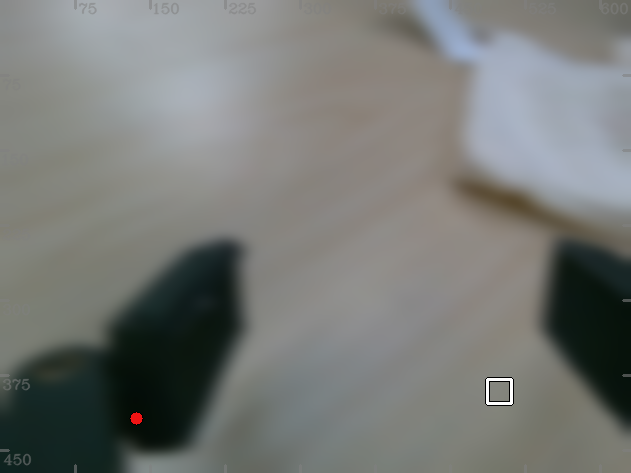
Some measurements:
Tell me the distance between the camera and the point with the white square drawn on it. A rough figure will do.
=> 13 cm.
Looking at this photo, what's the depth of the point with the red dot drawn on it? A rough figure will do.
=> 7 cm.
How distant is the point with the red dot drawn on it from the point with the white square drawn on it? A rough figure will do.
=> 11 cm.
